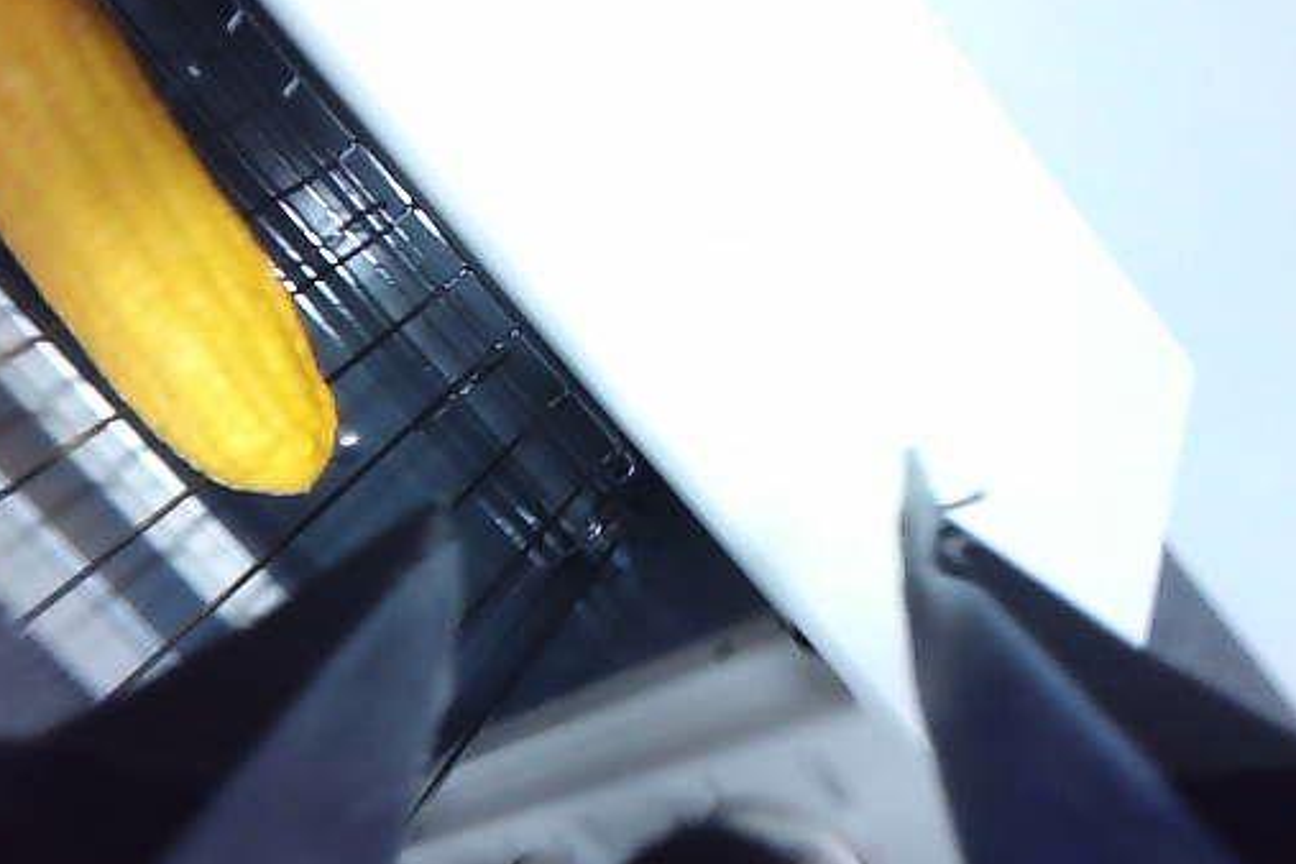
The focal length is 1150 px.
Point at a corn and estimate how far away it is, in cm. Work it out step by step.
Location: (108, 210)
Endpoints: (32, 279), (200, 167)
Size in the image = sqrt((200 - 32)**2 + (279 - 167)**2) = 202 px
Physical size ~ 4.2 cm
Distance from the camera = focal length * physical size / size in the image = 1150 * 4.2 / 202 = 23.9 cm
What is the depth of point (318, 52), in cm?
18.1
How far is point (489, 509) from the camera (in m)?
0.401
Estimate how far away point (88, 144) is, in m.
0.235
